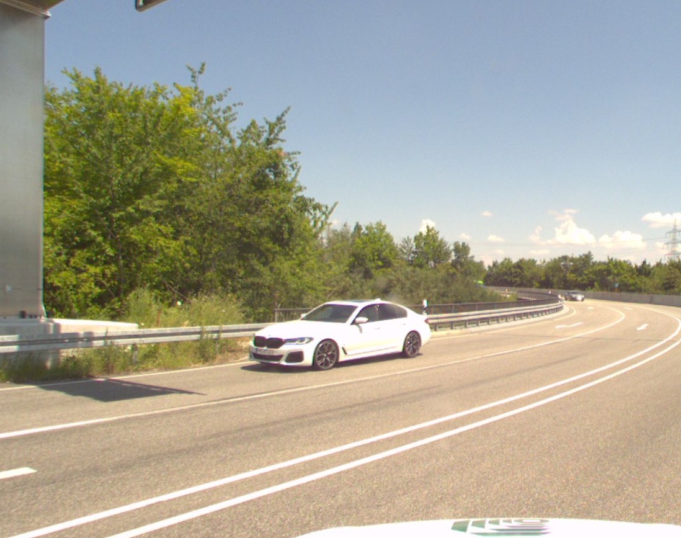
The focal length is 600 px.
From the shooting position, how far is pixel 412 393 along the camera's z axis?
9.86 m

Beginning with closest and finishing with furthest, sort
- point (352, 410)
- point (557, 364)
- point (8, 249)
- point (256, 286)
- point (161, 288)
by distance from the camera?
point (352, 410) < point (557, 364) < point (8, 249) < point (161, 288) < point (256, 286)

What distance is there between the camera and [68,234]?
68.3 ft

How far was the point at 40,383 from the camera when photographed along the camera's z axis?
13.3 meters

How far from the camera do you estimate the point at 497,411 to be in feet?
25.9

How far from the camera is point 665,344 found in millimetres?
17711

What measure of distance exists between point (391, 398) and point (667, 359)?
8598 mm

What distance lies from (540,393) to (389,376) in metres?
3.68

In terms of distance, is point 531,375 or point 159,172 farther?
point 159,172

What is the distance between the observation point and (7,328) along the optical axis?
1432cm

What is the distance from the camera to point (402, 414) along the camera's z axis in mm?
7987

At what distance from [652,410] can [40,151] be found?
44.7 ft

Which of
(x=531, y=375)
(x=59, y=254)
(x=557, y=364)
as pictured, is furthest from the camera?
(x=59, y=254)

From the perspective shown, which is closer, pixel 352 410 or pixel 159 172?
pixel 352 410

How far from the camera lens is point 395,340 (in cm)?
1489

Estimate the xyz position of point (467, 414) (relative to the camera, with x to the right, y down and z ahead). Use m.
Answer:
(1.71, 1.89, 7.71)

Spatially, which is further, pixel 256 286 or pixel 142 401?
pixel 256 286

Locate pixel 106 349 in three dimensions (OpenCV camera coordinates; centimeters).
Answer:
(-452, 164, 1392)

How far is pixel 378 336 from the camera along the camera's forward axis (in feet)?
47.5

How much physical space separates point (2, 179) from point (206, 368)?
557cm

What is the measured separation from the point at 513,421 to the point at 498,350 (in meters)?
10.1

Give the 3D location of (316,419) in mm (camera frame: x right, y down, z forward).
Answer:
(-230, 1920, 8007)

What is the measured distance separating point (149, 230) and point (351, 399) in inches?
517
